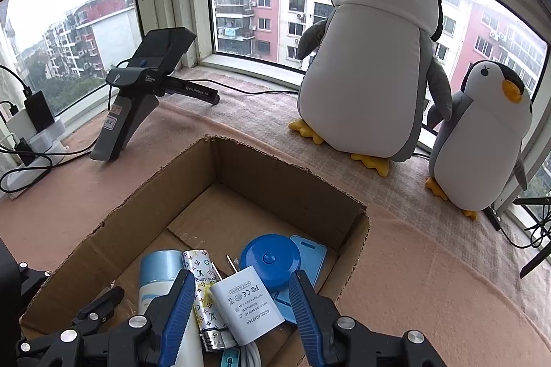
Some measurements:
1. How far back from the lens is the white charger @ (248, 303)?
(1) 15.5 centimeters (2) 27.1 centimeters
(1) 15.5 centimeters
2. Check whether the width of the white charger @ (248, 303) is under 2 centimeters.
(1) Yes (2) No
(2) No
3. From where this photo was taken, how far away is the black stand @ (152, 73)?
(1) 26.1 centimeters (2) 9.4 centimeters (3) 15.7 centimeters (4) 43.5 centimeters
(1) 26.1 centimeters
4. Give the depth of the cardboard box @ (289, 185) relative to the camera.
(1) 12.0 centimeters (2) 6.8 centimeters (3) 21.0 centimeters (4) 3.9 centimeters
(3) 21.0 centimeters
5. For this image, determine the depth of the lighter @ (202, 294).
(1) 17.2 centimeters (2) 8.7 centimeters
(1) 17.2 centimeters
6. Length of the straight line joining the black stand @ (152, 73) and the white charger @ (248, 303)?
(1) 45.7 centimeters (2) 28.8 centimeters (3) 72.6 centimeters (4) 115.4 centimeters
(2) 28.8 centimeters
